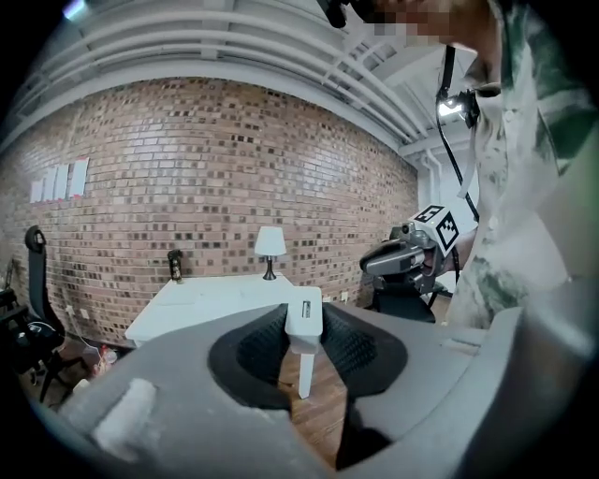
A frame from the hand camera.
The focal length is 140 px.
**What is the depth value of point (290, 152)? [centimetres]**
~101.5 centimetres

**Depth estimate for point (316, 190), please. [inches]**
~44.8 inches

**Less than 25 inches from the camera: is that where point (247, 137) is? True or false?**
False

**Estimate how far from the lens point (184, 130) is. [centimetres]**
~68.7 centimetres

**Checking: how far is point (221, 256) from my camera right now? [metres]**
~0.893 metres

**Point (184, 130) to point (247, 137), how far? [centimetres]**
~46.9 centimetres

